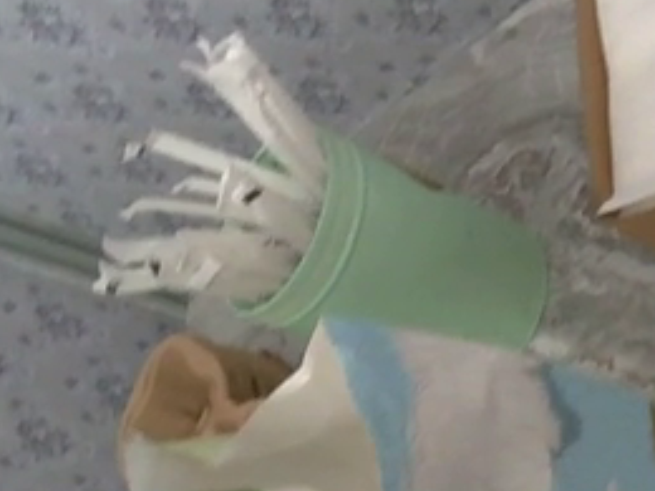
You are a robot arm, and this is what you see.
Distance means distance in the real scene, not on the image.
the spot at (540, 169) → the spot at (558, 248) length:
6.0 cm
the spot at (172, 49) vs the spot at (540, 169) nearer camera:
the spot at (540, 169)
estimated depth of the spot at (137, 321):
100.0 cm
the spot at (331, 101) camera distance:
80.3 cm
the spot at (532, 298) depth (from camera):
55.6 cm
the spot at (532, 298)–the spot at (137, 321) distance:
53.9 cm
